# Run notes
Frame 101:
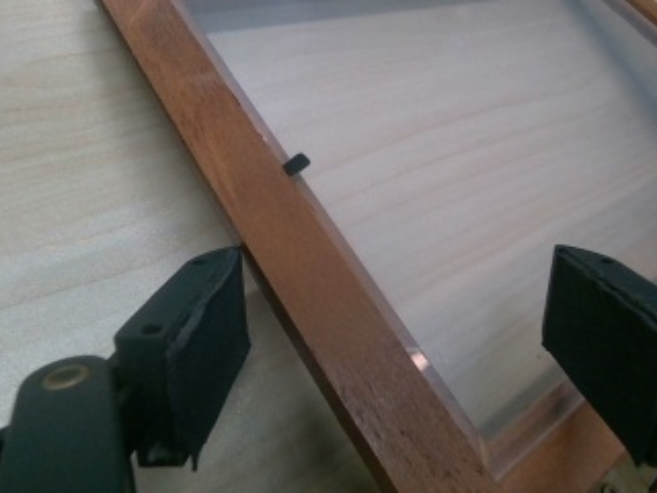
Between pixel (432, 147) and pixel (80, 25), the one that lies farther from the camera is pixel (432, 147).
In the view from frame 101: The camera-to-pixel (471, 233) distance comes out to sixteen centimetres.
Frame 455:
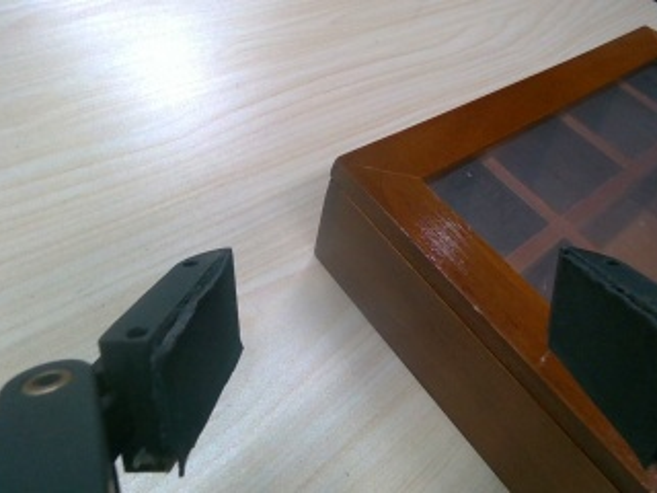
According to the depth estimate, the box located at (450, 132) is nineteen centimetres from the camera.
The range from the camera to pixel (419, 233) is fifteen centimetres.
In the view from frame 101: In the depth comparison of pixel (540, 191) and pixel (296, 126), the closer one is pixel (296, 126).
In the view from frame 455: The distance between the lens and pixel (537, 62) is thirty-five centimetres.
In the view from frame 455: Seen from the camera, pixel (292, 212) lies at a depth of twenty-two centimetres.
